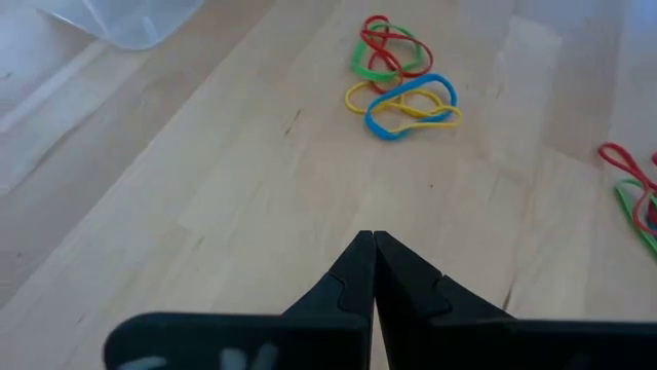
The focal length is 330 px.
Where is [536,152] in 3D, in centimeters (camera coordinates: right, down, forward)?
(14.4, -2.5, 23.1)

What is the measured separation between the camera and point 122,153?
0.21 meters

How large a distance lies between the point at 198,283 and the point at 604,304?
22.8 cm

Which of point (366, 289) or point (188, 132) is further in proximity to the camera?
point (188, 132)

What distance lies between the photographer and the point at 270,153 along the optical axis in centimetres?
21.6

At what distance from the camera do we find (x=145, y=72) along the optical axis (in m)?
0.24

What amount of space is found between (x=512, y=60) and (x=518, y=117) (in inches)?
2.35

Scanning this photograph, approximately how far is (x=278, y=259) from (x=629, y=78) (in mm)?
316

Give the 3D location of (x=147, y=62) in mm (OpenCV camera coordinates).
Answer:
(-136, -93, 242)

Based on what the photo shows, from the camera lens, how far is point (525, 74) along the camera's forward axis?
0.867 ft

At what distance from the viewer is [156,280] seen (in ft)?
0.58

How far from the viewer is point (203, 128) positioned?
0.22 metres

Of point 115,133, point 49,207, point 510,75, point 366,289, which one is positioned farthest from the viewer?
point 510,75

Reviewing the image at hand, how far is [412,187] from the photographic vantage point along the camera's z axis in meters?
0.21

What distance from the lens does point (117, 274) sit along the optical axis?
177 mm

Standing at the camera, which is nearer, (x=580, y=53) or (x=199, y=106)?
(x=199, y=106)

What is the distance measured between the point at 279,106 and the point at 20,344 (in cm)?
19.0

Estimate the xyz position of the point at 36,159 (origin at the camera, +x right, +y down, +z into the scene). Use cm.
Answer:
(-18.2, -1.8, 20.2)

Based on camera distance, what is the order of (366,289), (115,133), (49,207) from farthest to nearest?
1. (115,133)
2. (49,207)
3. (366,289)

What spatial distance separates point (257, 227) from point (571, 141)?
228 mm

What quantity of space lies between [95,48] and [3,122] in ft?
0.26

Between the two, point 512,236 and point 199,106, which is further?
point 199,106

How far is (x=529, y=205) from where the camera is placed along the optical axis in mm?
213
